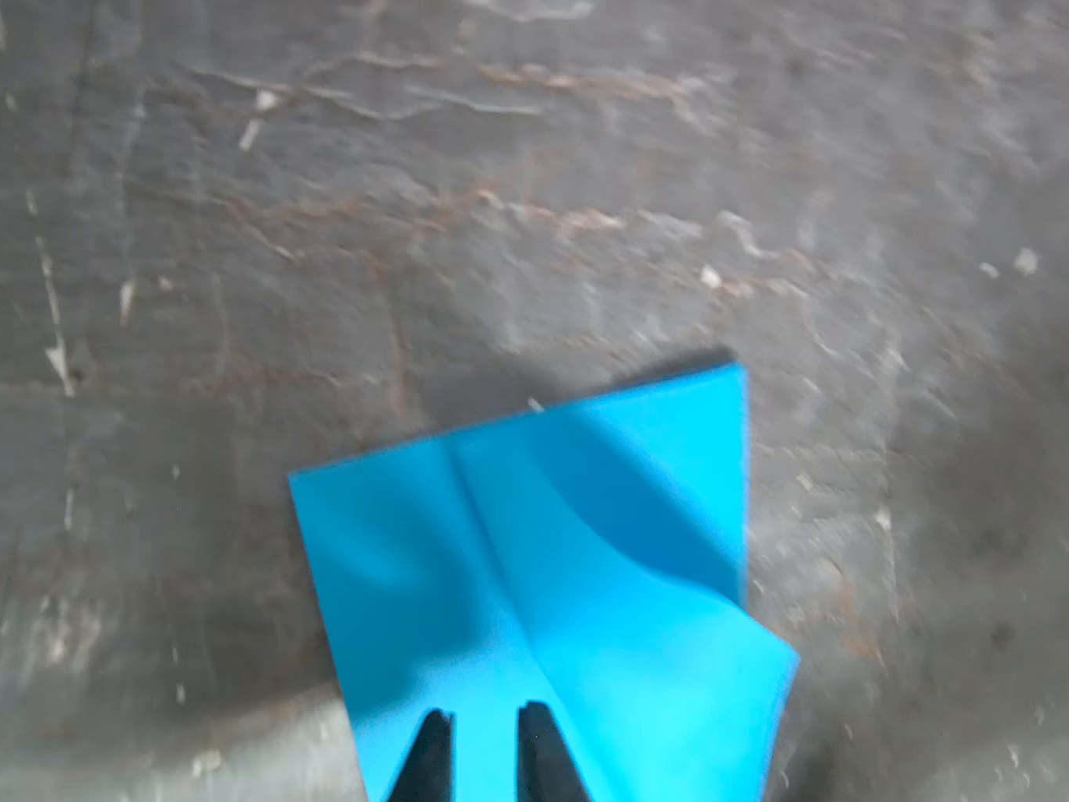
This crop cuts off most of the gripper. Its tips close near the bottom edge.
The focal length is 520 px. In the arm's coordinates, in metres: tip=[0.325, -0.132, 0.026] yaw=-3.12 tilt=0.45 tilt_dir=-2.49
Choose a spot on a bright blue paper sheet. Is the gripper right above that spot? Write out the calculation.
Bright blue paper sheet: pixel (526, 553)
Spot straight below the gripper: (453, 688)
Error right in the picture ≈ 0.017 m
Error up in the picture ≈ 0.026 m
Picture right, in the arm's axes = (cos(yaw), sin(yaw)) = (cos(-3.12), sin(-3.12)) = (-1.000, -0.022)
Picture up, in the arm's axes = (-sin(yaw), cos(yaw)) = (0.022, -1.000)
Move = error right × picture right + error up × picture up = 0.017 × (-1.000, -0.022) + 0.026 × (0.022, -1.000) = (-0.016, -0.026) m
New position = tip + move = (0.325, -0.132) + (-0.016, -0.026) = (0.309, -0.158) m
Distance to move = √((-0.016)² + (-0.026)²) = 0.031 m
Lined up (within 0.02 m)? 0.031 ≥ 0.02, so no
